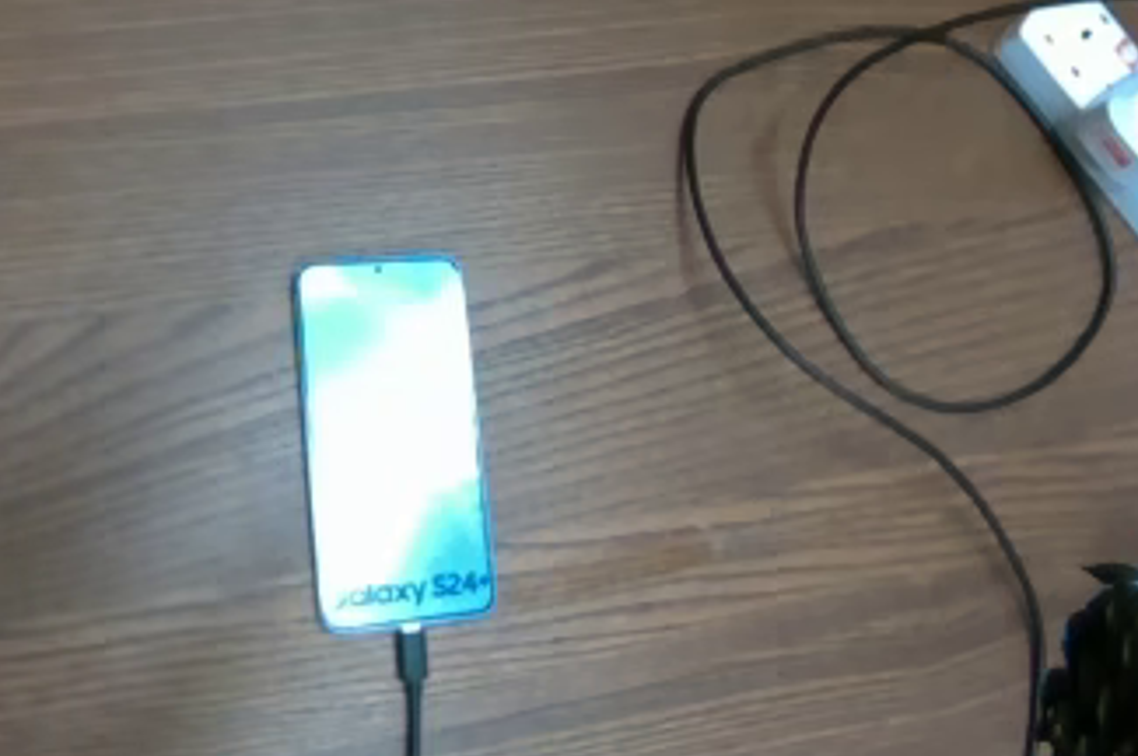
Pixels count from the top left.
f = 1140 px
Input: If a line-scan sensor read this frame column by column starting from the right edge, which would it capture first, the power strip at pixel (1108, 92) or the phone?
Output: The power strip.
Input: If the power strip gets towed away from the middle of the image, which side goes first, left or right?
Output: Right.
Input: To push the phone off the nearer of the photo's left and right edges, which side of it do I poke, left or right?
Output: Right.
